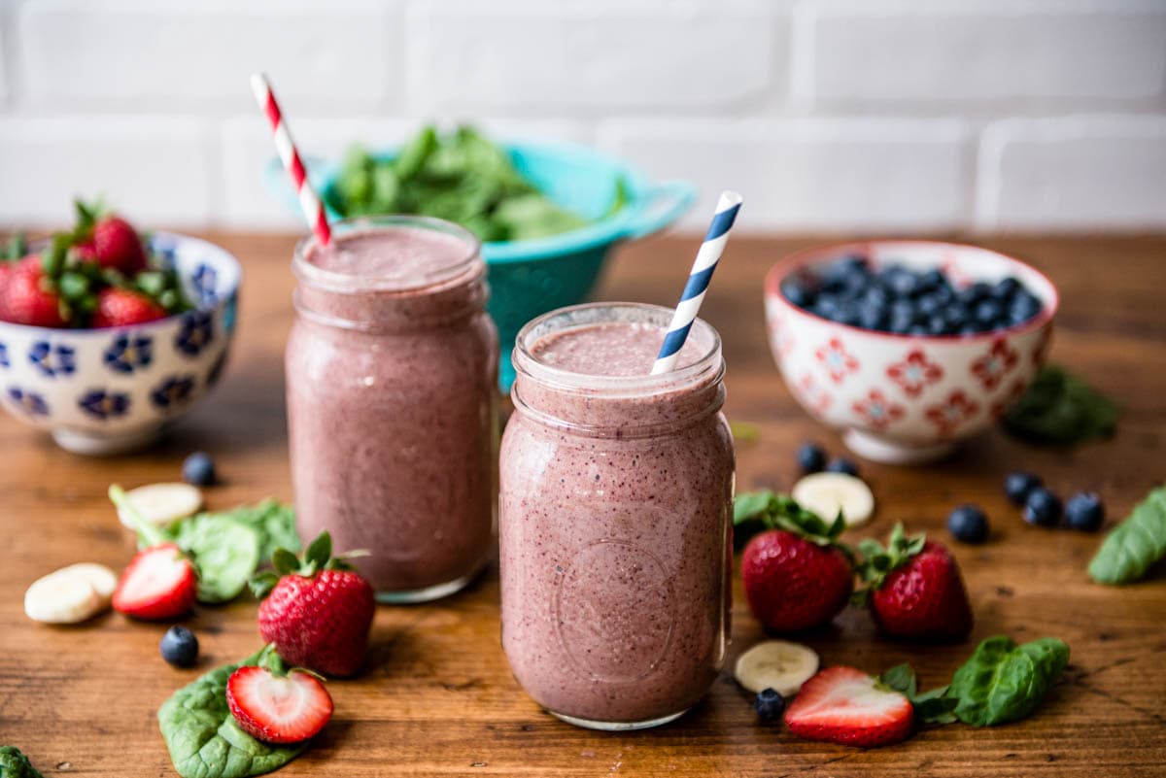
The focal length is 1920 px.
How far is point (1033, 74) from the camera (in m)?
1.155
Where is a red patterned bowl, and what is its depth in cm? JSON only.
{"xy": [905, 368], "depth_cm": 80.5}
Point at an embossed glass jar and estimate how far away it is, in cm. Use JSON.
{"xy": [614, 527], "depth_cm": 64.5}
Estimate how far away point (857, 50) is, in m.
1.150
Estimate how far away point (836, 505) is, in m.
0.793
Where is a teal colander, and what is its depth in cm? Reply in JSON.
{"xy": [554, 255], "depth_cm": 84.8}
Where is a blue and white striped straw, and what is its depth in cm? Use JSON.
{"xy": [699, 281], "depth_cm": 64.4}
